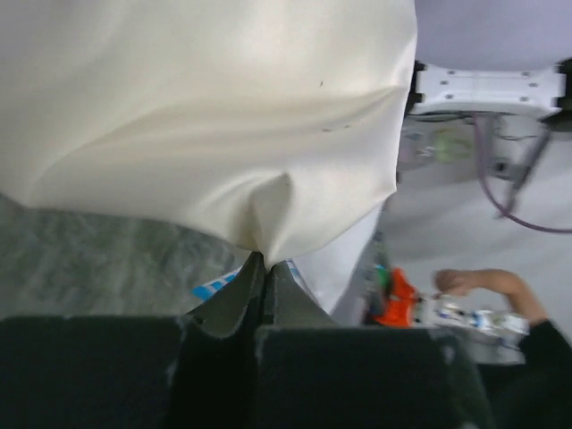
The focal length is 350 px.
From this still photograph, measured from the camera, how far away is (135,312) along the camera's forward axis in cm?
28.9

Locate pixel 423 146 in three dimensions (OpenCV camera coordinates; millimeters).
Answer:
(387, -198, 974)

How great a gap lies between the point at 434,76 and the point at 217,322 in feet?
1.780

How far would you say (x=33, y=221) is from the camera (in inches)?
8.50

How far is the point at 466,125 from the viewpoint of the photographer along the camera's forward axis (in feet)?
3.006

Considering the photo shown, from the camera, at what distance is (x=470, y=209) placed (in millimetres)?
1210

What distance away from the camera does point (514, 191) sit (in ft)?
2.909

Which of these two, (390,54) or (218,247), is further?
(218,247)

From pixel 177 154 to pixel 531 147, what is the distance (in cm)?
89.0

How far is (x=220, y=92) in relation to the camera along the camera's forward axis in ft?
0.536

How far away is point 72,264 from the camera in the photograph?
23.9cm

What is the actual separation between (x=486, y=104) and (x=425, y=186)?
0.776 m

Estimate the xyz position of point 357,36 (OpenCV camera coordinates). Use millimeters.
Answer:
(39, -97, 187)

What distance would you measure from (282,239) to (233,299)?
44 mm

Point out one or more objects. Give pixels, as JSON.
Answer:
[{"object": "pillowcase", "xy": [224, 117]}, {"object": "pillow", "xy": [344, 259]}]

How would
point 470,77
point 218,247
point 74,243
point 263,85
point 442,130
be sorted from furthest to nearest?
point 442,130 → point 470,77 → point 218,247 → point 74,243 → point 263,85

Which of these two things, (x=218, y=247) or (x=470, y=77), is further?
(x=470, y=77)

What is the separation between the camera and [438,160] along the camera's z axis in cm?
97.2
